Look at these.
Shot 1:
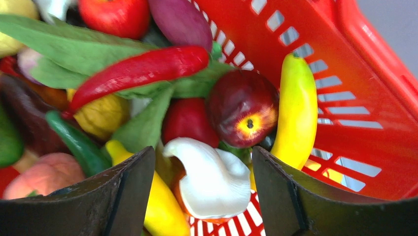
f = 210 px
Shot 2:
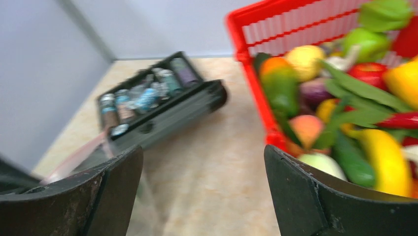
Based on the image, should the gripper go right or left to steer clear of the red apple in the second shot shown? left
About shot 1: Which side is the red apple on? left
